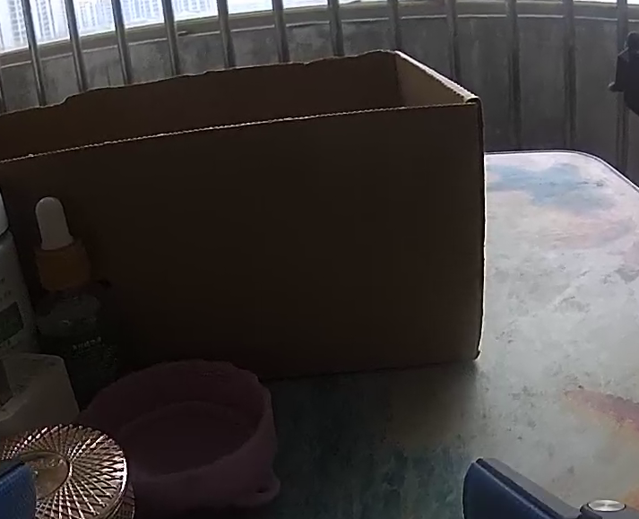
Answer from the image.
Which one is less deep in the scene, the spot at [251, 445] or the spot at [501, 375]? The spot at [251, 445]
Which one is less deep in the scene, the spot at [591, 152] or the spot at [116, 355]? The spot at [116, 355]
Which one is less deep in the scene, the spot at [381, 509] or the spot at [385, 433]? The spot at [381, 509]
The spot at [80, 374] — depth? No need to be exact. Approximately 23 centimetres
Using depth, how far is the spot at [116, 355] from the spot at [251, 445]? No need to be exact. Approximately 7 centimetres
